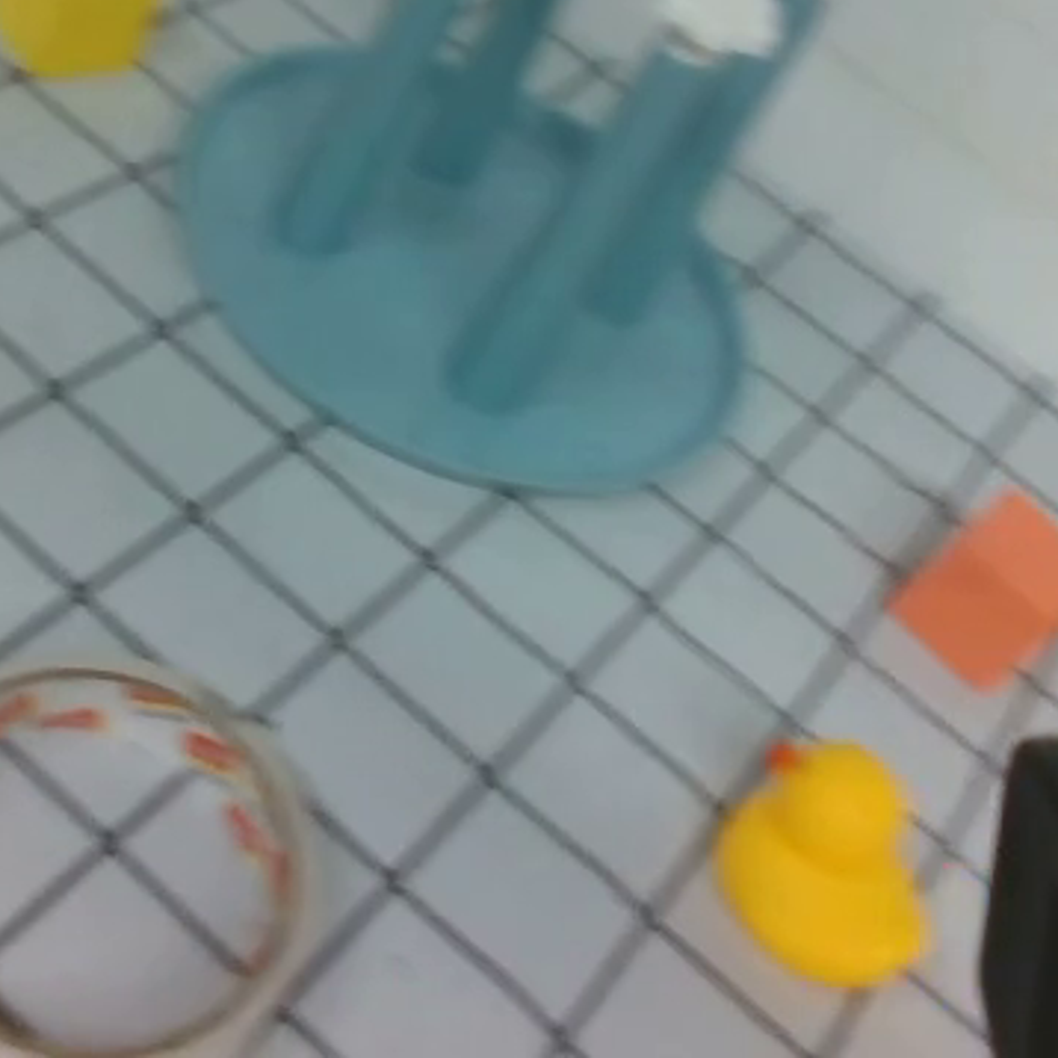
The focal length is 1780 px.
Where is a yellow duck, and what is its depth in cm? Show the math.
Location: (823, 858)
Opposite edges: (795, 744), (834, 990)
Size in pixels = √((834 − 795)² + (990 − 744)²) = 249 px
Real size ≈ 5.4 cm
Distance from the camera = focal length × real size ÷ size in pixels = 1780 × 5.4 ÷ 249 = 38.6 cm
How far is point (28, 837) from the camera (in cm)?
35.4
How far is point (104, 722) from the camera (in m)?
0.374
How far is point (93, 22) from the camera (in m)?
0.522
